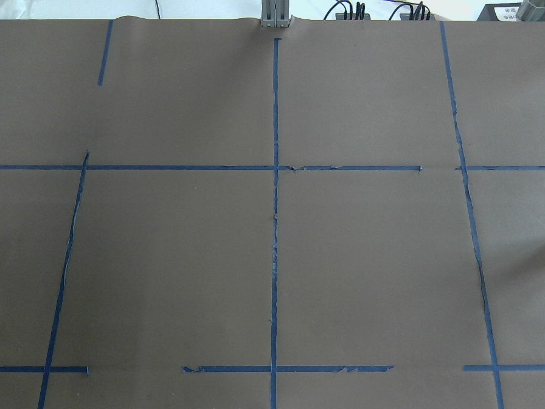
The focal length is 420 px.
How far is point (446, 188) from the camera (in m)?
0.886
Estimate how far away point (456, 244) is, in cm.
84.1
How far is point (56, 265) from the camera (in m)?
0.818
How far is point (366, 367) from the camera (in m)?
0.757
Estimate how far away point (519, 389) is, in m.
0.748
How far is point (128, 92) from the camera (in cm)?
96.1
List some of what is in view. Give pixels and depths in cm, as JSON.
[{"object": "metal cup", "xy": [531, 10], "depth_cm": 107.5}, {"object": "aluminium frame post", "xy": [275, 13], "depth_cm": 99.4}]
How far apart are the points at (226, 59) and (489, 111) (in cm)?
61.3
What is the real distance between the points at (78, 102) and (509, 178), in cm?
95.6
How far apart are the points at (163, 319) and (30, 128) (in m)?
0.532
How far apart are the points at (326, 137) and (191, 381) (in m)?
0.561
